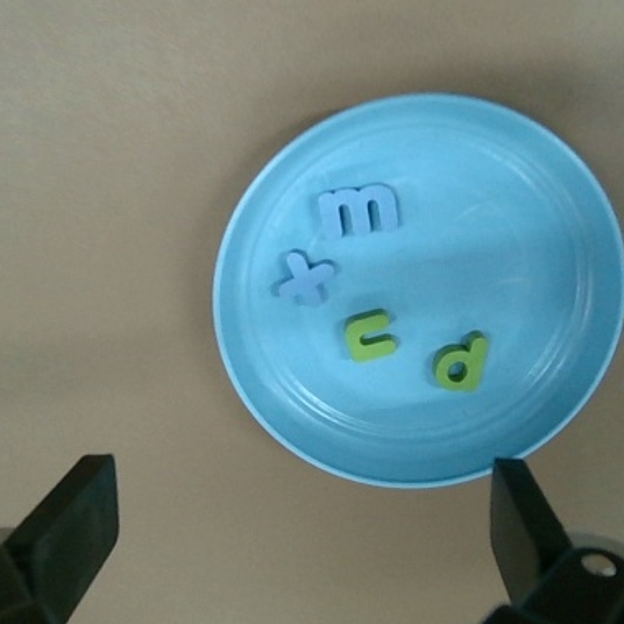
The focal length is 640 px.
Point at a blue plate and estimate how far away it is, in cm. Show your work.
Position in the image: (421, 275)
Edge pixels: (231, 380), (606, 201)
Span in pixels = sqrt((606 - 231)^2 + (380 - 201)^2) = 416 px
True span: about 19.7 cm
Distance = focal length * true span / span in pixels = 640 * 19.7 / 416 = 30.3 cm
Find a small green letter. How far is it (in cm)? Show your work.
Position in the image: (365, 324)
Edge pixels: (362, 314), (376, 357)
Span in pixels = sqrt((376 - 362)^2 + (357 - 314)^2) = 45 px
True span: about 2.3 cm
Distance = focal length * true span / span in pixels = 640 * 2.3 / 45 = 32.7 cm
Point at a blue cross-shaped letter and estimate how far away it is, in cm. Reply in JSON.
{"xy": [307, 279], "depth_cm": 31.6}
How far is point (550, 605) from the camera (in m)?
0.093
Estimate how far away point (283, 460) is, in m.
0.354
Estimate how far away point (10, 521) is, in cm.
35.7
